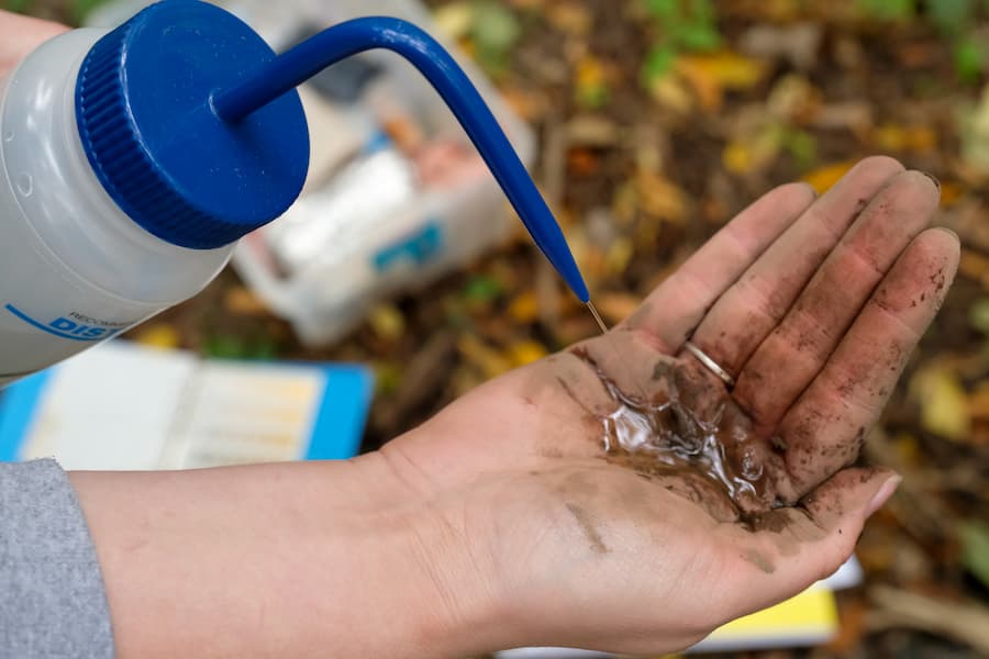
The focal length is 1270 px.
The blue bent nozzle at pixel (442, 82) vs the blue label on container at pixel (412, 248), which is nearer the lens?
the blue bent nozzle

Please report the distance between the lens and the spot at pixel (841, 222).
45.5 centimetres

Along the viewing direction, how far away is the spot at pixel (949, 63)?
72.9 centimetres

